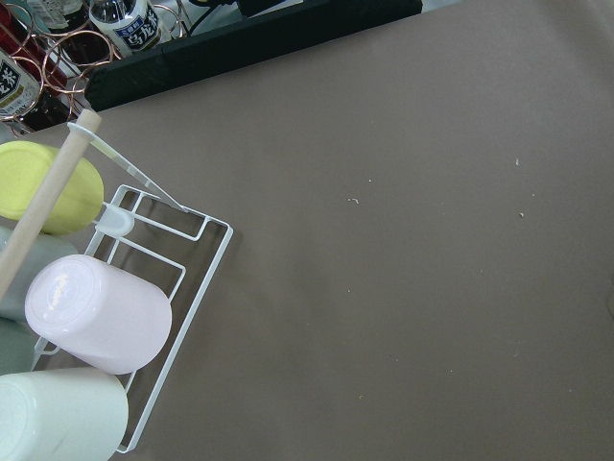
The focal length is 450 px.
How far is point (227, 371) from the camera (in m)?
0.419
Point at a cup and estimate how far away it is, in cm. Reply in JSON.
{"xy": [94, 309], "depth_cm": 28.3}
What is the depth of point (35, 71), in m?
0.531
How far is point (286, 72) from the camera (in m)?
0.502
